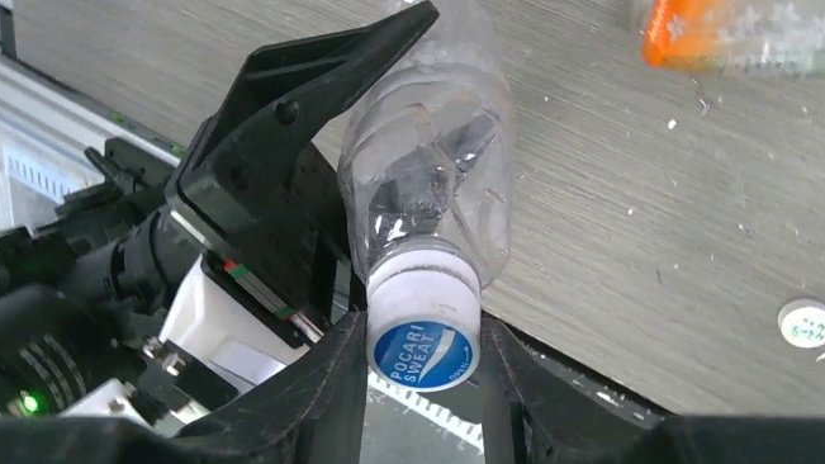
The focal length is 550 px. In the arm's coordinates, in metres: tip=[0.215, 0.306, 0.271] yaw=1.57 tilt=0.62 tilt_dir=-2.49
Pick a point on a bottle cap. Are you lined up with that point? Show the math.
Bottle cap: pixel (423, 340)
Spot straight below the gripper: (422, 327)
Offset right in the image ≈ 0.006 m
Offset up in the image ≈ 0.005 m (as if seen from straight overhead; perspective puts the point's pixel below the landing spot)
Image right, in the arm's axes = (cos(yaw), sin(yaw)) = (cos(1.57), sin(1.57)) = (0.001, 1.000)
Image up, in the arm's axes = (-sin(yaw), cos(yaw)) = (-1.000, 0.001)
Move = offset right × image right + offset up × image up = 0.006 × (0.001, 1.000) + 0.005 × (-1.000, 0.001) = (-0.005, 0.006) m
Target = tip + move = (0.215, 0.306) + (-0.005, 0.006) = (0.210, 0.312) m
Length of the move = √((-0.005)² + 0.006²) = 0.008 m
Lined up (within 0.02 m)? 0.008 < 0.02, so yes
